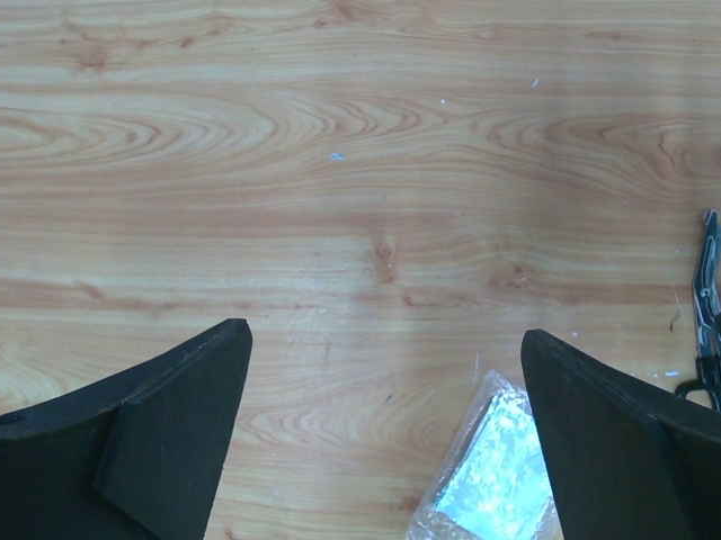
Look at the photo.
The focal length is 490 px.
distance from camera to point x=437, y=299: 33.2 centimeters
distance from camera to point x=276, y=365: 34.2 centimeters
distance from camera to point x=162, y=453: 9.5 centimeters
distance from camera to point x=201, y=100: 35.1 centimeters
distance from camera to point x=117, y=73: 35.7 centimeters
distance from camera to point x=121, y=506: 8.1 centimeters
